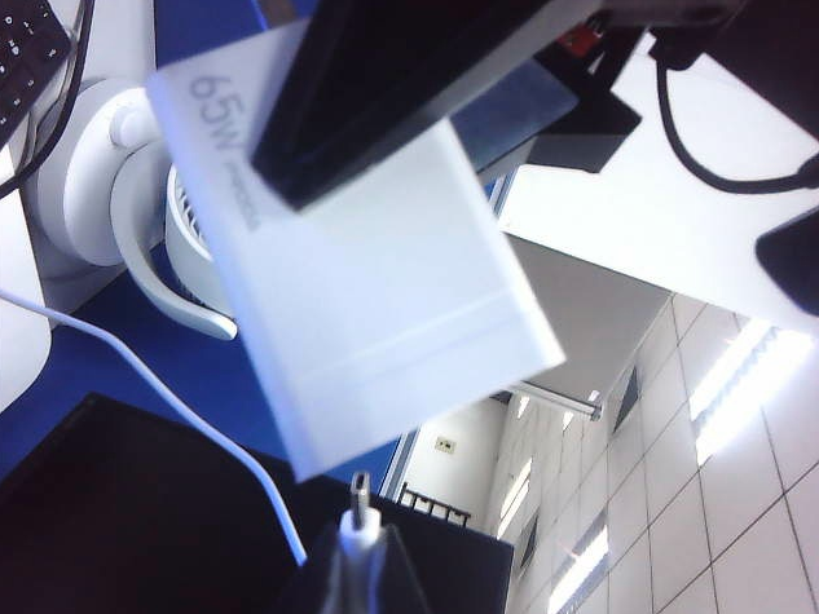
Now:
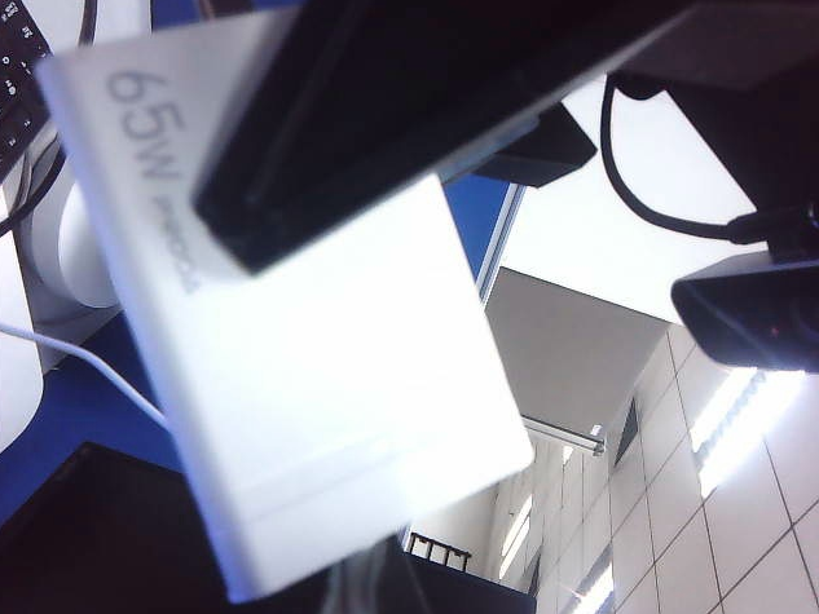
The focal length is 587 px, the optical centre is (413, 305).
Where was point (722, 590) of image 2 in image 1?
[712, 554]
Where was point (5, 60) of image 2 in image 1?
[8, 19]
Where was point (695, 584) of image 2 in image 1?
[687, 548]
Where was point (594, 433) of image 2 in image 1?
[592, 399]
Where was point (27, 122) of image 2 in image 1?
[31, 82]
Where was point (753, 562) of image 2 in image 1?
[745, 528]
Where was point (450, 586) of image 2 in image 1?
[436, 534]
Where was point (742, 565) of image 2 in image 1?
[733, 530]
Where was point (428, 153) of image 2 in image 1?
moved
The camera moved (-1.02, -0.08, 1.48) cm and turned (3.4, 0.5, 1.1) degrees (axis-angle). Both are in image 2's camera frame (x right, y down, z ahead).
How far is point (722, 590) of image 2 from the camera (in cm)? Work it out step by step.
Same point in image 1: (712, 554)
Lens distortion: small
With the camera's turn undone = (712, 554) rotated by (-3.4, -0.5, -1.1) degrees = (719, 589)
Shift in x = 719 - 722 = -3 px, too small to triangulate
Estimated depth ≈ 333.3 cm
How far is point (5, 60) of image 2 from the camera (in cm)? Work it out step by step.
Same point in image 1: (8, 19)
Lens distortion: small
With the camera's turn undone = (8, 19) rotated by (-3.4, -0.5, -1.1) degrees = (6, 67)
Shift in y = 67 - 60 = 7 px, too small to triangulate
Estimated depth ≈ 42.3 cm
